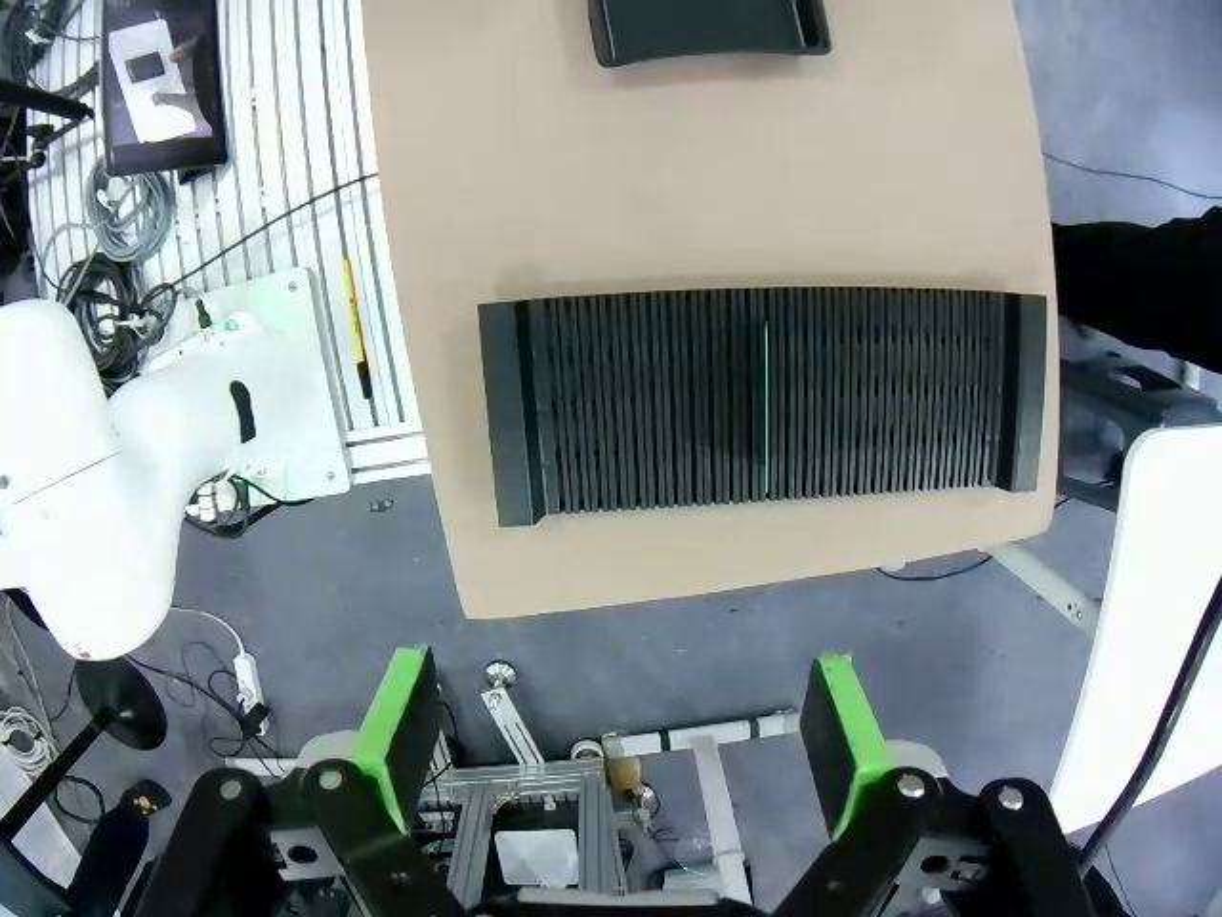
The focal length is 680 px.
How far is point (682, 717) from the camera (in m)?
1.708
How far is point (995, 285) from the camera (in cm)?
54.2
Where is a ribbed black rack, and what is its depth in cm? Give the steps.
Position in the image: (632, 402)
Edge pixels: (759, 290), (774, 499)
Apparent span = sqrt((774 - 759)**2 + (499 - 290)**2) = 210 px
True span ~ 17.6 cm
Depth = focal length * true span / apparent span = 680 * 17.6 / 210 = 57.0 cm
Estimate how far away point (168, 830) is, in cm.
185.4
